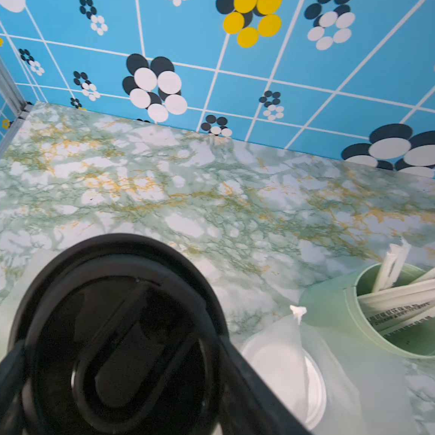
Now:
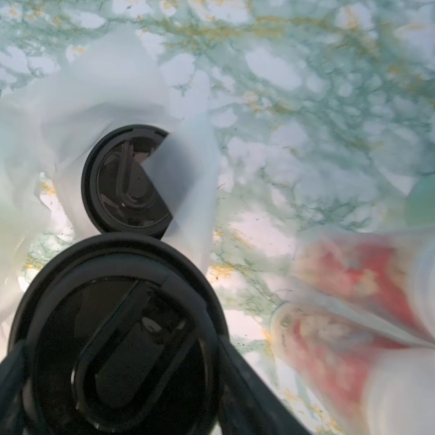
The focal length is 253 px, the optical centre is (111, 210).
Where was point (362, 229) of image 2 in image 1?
hidden
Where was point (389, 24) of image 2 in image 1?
[253, 189]
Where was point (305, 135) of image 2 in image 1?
[213, 266]
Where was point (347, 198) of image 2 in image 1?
[253, 311]
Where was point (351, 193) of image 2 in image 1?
[255, 306]
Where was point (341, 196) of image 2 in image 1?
[249, 310]
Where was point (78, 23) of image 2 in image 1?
[61, 212]
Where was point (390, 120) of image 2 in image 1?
[270, 249]
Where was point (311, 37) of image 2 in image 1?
[205, 202]
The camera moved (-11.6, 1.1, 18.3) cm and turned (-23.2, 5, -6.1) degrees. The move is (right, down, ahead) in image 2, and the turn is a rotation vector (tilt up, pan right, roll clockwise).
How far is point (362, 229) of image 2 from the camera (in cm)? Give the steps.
Same point in image 1: hidden, so can't triangulate
Depth by eye ≈ 35.0 cm
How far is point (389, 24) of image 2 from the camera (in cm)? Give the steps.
Same point in image 1: (253, 189)
Lens distortion: small, but non-square pixels can throw off triangulation
Depth by eye ≈ 37.0 cm
